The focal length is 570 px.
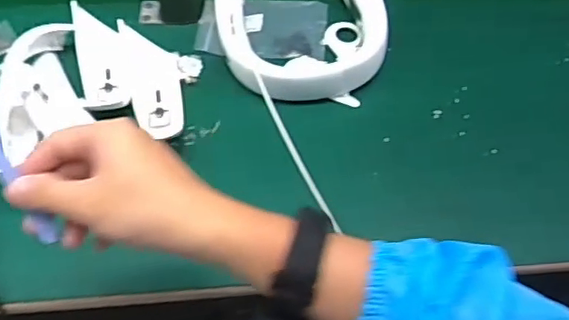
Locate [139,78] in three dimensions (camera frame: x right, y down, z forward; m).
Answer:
(-0.158, -0.089, 0.651)

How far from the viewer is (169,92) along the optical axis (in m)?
0.635

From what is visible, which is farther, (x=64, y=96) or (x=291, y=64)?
(x=291, y=64)

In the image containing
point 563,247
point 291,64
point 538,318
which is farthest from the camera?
point 563,247

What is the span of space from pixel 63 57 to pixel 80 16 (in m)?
0.050

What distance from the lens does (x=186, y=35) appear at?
692mm

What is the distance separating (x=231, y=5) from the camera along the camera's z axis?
2.183 feet

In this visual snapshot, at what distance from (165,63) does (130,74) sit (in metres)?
0.041

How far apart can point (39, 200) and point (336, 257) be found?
184 mm

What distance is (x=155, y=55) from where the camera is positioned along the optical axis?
0.658m

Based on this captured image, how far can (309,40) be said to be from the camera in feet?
2.272

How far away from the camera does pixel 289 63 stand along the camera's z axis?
0.654 meters

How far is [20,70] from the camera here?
0.605 meters

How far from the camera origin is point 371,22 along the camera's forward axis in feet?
2.124

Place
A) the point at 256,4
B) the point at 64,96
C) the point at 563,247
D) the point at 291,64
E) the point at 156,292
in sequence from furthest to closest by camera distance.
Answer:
the point at 563,247 > the point at 256,4 > the point at 291,64 > the point at 64,96 > the point at 156,292

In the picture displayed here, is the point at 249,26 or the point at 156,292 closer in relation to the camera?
the point at 156,292

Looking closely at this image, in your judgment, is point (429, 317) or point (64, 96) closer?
point (429, 317)

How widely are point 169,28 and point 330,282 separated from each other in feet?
1.514

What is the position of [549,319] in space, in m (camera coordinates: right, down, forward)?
(0.150, 0.090, 0.308)

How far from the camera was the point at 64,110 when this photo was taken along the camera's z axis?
577mm

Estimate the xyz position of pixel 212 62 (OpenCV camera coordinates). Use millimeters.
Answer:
(-81, -111, 666)

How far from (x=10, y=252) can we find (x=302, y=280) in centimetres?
30.4

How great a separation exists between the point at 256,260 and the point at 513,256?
68.5cm
